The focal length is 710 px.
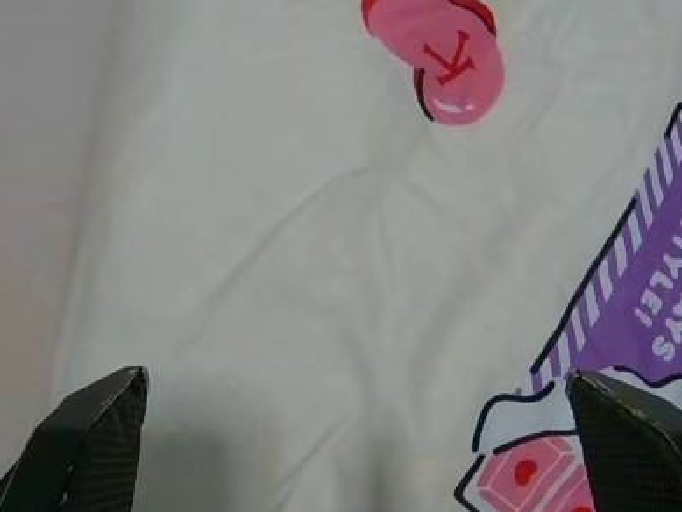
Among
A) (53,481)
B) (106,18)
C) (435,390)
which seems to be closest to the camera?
(53,481)

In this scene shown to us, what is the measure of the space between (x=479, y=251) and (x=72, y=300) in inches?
5.95

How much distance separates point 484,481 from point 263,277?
108mm

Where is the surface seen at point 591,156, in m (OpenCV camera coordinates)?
(0.103, -0.040, 0.295)

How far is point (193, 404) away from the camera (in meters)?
0.232

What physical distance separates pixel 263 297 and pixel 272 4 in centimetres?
13.6

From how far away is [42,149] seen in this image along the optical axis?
298 millimetres

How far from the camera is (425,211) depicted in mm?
273

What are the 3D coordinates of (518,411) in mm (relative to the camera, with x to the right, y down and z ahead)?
(64, 56, 255)

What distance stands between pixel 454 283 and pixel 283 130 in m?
0.089

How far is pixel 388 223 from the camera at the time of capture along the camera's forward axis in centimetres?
26.9

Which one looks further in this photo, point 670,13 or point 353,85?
point 670,13

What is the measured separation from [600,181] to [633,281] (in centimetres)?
4.3

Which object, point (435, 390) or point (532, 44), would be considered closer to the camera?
point (435, 390)

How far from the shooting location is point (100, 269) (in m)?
0.247

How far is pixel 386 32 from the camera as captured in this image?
309 millimetres

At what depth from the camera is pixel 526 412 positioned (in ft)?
0.838

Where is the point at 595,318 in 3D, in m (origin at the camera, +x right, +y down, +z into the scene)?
(0.096, 0.024, 0.269)

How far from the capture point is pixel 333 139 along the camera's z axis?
0.280 m

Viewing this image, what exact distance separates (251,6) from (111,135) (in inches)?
3.33

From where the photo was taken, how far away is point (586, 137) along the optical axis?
0.984 ft

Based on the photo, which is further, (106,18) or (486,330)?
(106,18)

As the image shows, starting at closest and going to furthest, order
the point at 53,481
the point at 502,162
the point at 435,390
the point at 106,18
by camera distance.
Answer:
the point at 53,481, the point at 435,390, the point at 502,162, the point at 106,18
